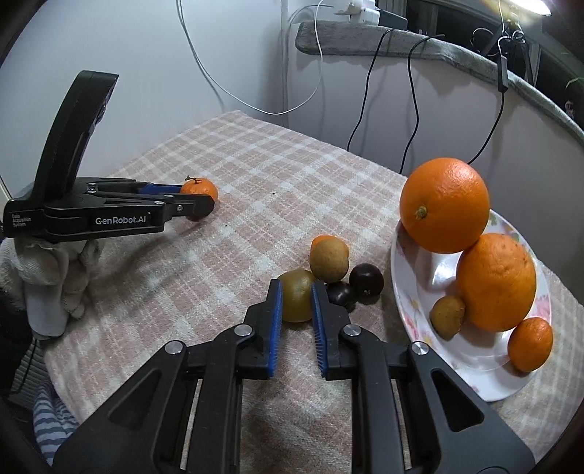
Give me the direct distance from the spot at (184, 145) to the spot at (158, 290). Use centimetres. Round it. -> 25 centimetres
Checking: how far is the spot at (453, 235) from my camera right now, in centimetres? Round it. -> I'd say 11 centimetres.
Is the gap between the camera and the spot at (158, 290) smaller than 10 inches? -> Yes
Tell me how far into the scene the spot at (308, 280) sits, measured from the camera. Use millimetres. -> 133 millimetres from the camera.
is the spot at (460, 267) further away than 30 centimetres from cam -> No
